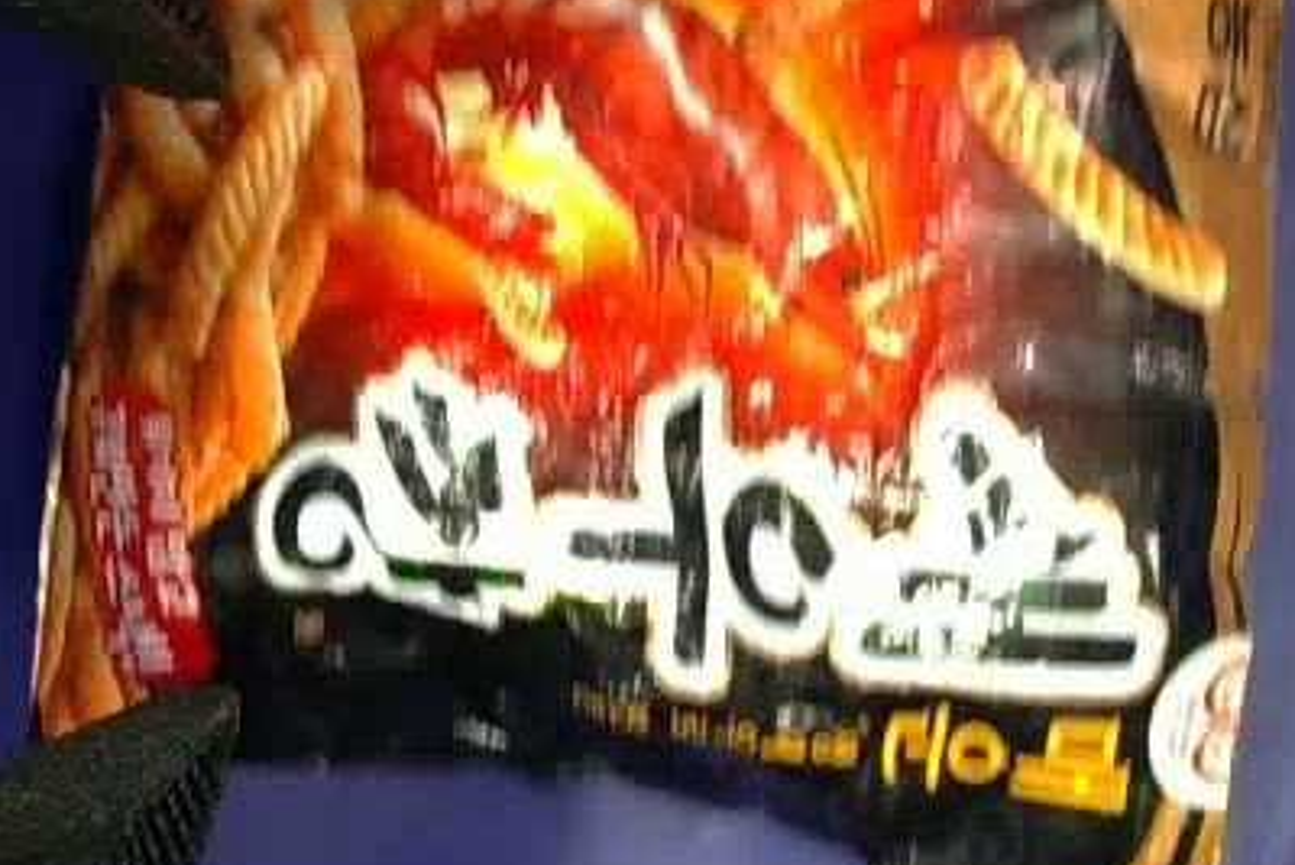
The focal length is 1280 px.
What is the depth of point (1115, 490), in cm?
18.5
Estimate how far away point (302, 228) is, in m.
0.204
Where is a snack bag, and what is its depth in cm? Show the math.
Location: (713, 335)
Edges: (77, 325), (1259, 397)
Size in the image = √((1259 - 77)² + (397 - 325)²) = 1184 px
True size ≈ 19.3 cm
Distance from the camera = focal length × true size / size in the image = 1280 × 19.3 / 1184 = 20.9 cm
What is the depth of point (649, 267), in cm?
19.3
